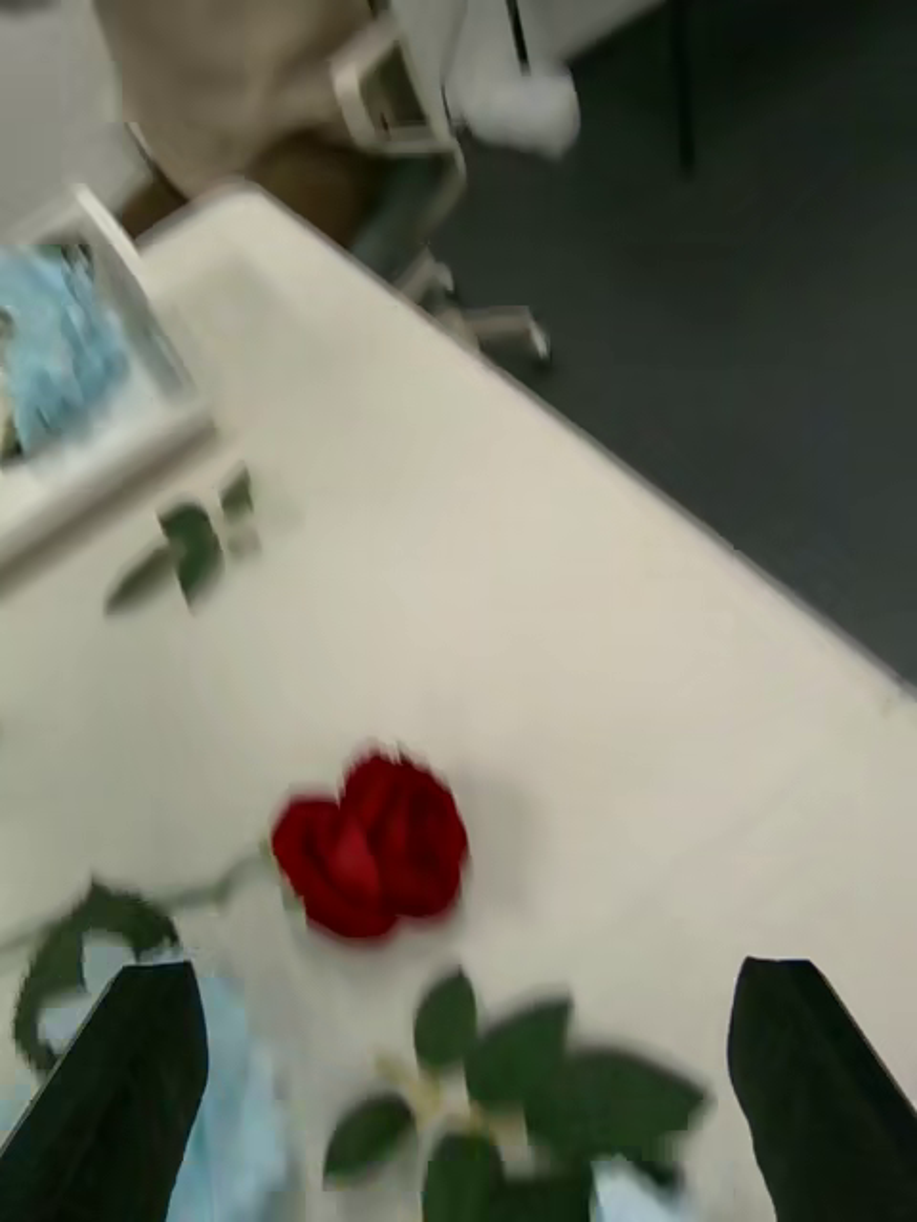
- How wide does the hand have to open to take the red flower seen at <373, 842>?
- about 8.6 centimeters
